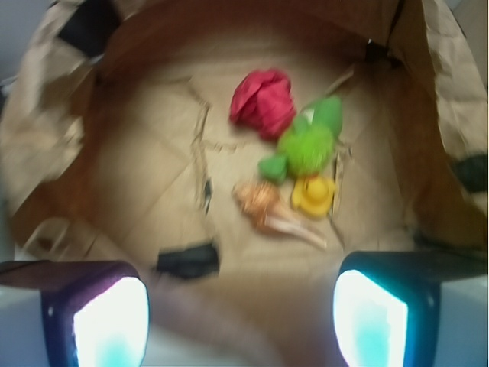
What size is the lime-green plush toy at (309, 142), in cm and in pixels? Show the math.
Actual span ≈ 7.4 cm
Opposite edges: (277, 183), (341, 103)
Span in pixels = √((341 - 277)² + (183 - 103)²) = 102 px
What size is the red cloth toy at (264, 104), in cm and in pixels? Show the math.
Actual span ≈ 4.9 cm
Opposite edges: (252, 128), (281, 72)
Span in pixels = √((281 - 252)² + (128 - 72)²) = 63 px
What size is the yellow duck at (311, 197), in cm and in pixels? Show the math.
Actual span ≈ 3.1 cm
Opposite edges: (307, 214), (319, 175)
Span in pixels = √((319 - 307)² + (214 - 175)²) = 41 px
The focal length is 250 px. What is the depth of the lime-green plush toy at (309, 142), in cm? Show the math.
Depth = focal length · actual span / span in pixels = 250 · 7.4 / 102 = 18.1 cm
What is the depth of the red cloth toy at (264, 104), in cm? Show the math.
Depth = focal length · actual span / span in pixels = 250 · 4.9 / 63 = 19.4 cm
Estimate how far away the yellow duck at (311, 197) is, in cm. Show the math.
Depth = focal length · actual span / span in pixels = 250 · 3.1 / 41 = 18.9 cm
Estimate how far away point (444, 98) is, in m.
0.117
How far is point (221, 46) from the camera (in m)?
0.217
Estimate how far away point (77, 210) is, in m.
0.192
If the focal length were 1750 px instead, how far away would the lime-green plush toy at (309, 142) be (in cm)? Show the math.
Depth = focal length · actual span / span in pixels = 1750 · 7.4 / 102 = 127.0 cm
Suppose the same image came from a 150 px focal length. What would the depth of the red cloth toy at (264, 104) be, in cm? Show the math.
Depth = focal length · actual span / span in pixels = 150 · 4.9 / 63 = 11.7 cm
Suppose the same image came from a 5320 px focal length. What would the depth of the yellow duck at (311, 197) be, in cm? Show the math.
Depth = focal length · actual span / span in pixels = 5320 · 3.1 / 41 = 402.2 cm
